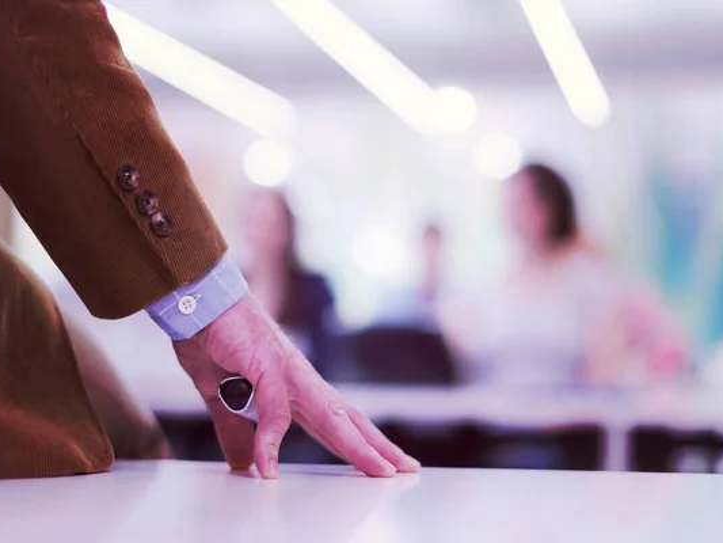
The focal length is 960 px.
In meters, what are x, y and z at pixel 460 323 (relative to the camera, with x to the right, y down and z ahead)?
(0.66, 0.35, 6.36)

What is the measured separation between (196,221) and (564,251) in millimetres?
4600

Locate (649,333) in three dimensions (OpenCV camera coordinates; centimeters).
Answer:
(182, 39, 605)

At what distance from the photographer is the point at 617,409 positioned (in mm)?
3384

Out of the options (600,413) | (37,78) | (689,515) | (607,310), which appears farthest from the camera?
(607,310)

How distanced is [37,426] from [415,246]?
596 cm

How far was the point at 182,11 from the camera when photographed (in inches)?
232

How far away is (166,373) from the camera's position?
22.7 feet

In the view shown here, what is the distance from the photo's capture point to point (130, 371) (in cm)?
680

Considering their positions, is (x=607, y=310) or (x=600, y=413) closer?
(x=600, y=413)

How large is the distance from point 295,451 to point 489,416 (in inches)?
53.1

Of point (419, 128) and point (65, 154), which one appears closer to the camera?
point (65, 154)

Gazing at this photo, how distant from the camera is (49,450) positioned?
763 mm

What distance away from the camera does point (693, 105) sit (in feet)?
21.3

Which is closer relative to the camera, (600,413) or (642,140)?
(600,413)

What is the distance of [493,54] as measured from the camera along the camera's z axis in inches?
247

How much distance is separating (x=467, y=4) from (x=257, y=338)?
4944 millimetres

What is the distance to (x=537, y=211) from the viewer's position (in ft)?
16.7

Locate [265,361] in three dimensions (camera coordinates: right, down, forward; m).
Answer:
(-0.08, 0.08, 0.82)

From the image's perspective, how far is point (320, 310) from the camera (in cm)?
536

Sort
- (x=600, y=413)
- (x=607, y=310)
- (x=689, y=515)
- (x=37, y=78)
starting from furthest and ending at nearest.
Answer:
1. (x=607, y=310)
2. (x=600, y=413)
3. (x=37, y=78)
4. (x=689, y=515)

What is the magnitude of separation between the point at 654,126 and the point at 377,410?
3.65 meters

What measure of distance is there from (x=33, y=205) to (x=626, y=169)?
19.8ft
